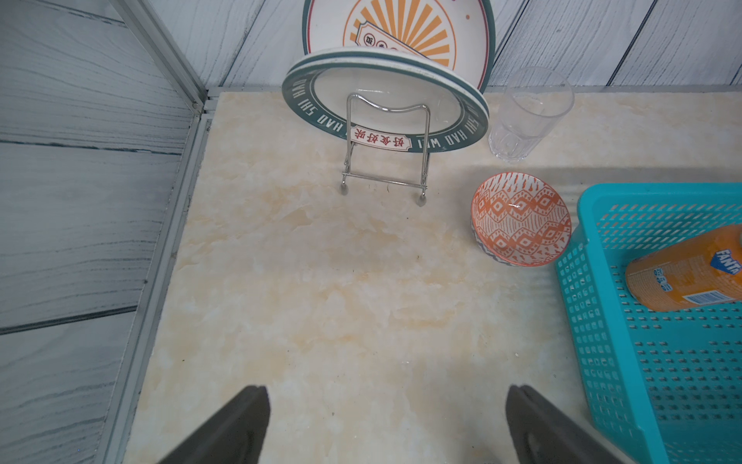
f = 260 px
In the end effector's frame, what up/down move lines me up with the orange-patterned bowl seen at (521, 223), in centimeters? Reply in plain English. Go 4 cm down.
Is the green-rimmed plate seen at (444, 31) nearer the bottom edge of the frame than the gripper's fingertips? No.
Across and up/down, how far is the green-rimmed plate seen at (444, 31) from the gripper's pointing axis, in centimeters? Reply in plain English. You'd move 6 cm to the right and 15 cm up.
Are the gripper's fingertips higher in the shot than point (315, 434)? Yes.
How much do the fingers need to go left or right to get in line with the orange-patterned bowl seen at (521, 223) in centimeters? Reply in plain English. Just about 19 cm to the right.
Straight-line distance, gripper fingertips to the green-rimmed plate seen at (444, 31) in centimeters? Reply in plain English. 30 cm in a straight line.
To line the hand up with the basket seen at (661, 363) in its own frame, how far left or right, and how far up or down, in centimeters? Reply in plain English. The alignment correction needed for the basket seen at (661, 363) in the gripper's own frame is 32 cm to the right and 16 cm down.
